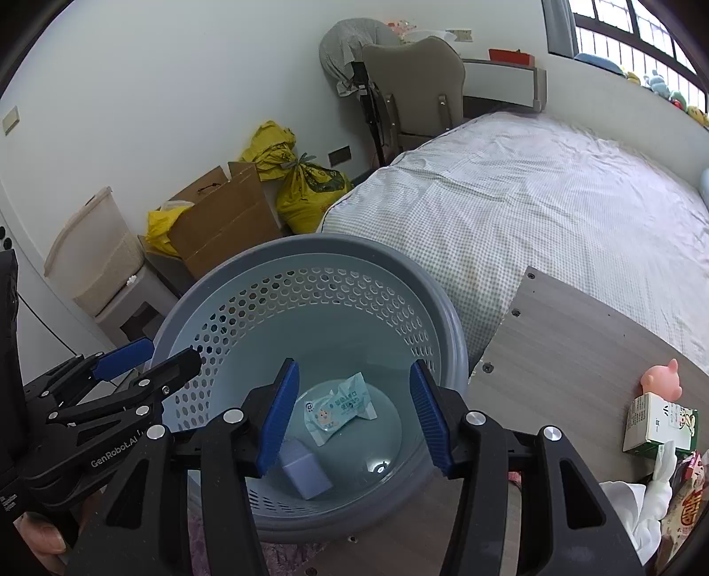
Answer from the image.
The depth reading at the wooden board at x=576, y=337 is 163mm.
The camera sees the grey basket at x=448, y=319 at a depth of 176mm.
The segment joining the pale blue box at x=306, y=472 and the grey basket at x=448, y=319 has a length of 195mm.
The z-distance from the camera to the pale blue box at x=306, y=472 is 221mm.
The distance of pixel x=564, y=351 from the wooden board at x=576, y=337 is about 20mm.
